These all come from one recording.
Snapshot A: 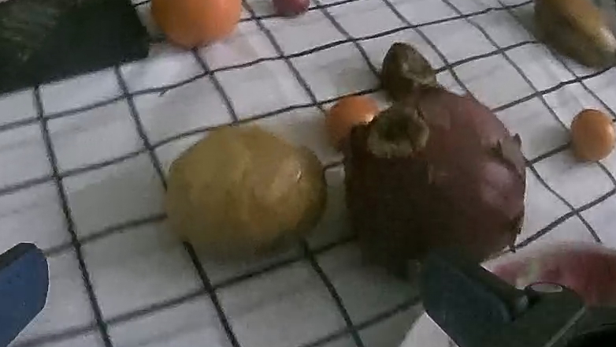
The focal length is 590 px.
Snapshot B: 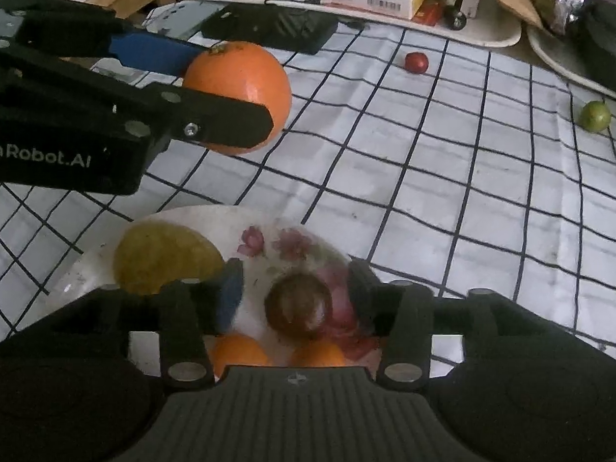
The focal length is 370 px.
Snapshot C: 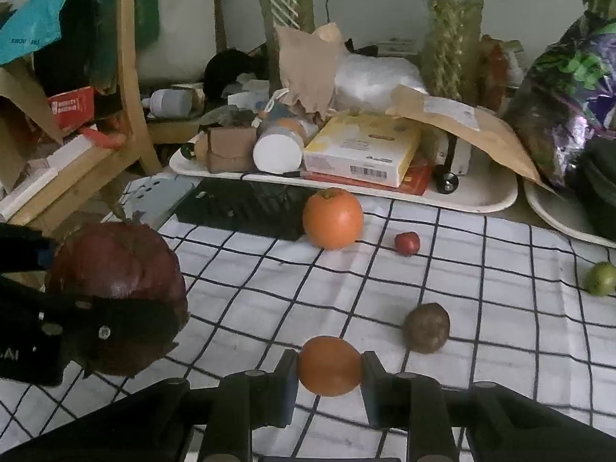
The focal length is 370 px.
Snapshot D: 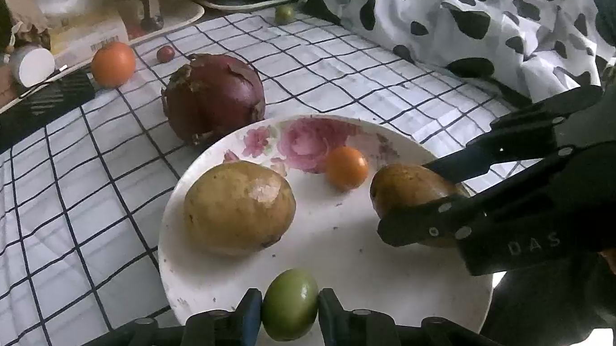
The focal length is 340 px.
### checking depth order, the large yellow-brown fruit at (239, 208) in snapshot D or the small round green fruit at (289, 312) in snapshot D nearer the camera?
the small round green fruit

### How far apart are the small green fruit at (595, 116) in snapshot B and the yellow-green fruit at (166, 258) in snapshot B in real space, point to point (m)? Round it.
0.34 metres

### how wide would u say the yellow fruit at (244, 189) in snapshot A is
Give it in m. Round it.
0.06 metres

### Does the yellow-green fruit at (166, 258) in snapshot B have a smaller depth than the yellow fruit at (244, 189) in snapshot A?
yep

